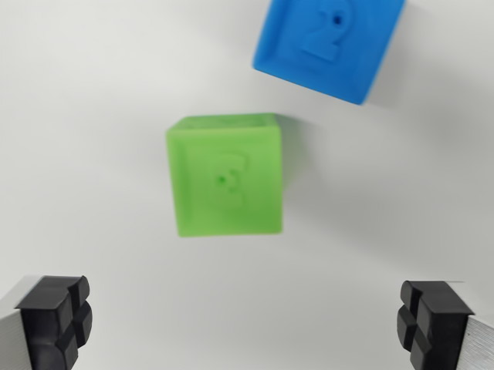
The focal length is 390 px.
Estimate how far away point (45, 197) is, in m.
0.25
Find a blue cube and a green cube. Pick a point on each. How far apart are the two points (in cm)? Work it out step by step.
Blue cube: at (323, 45), depth ≈ 17.2 cm
Green cube: at (225, 157), depth ≈ 18.8 cm
Difference across the image ≈ 6.5 cm
Depth difference = 18.8 − 17.2 = 1.6 cm
Total distance = √(difference across the image² + depth difference²) = √(6.5² + 1.6²) = 6.7 cm
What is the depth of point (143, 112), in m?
0.23
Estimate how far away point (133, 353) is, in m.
0.28
